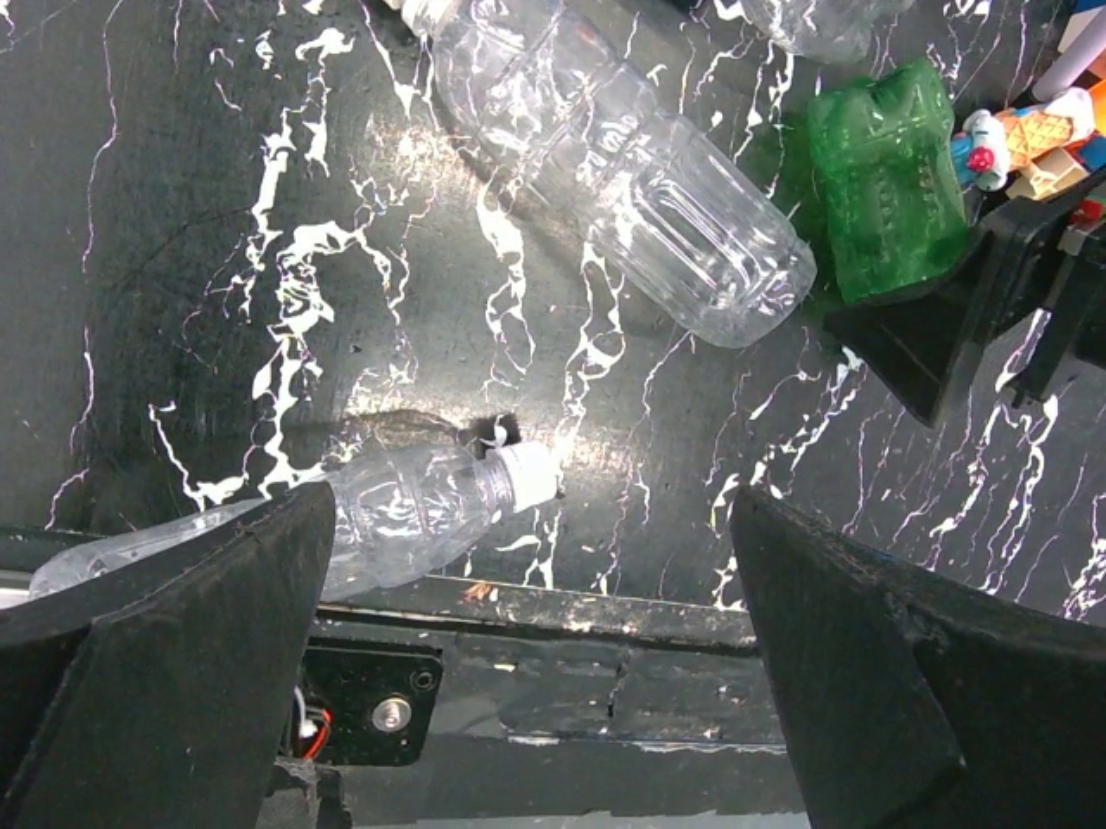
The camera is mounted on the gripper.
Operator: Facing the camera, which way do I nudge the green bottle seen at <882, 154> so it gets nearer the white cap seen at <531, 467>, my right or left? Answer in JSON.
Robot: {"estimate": "right"}
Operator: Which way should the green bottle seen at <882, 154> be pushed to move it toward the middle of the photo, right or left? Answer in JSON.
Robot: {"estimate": "left"}
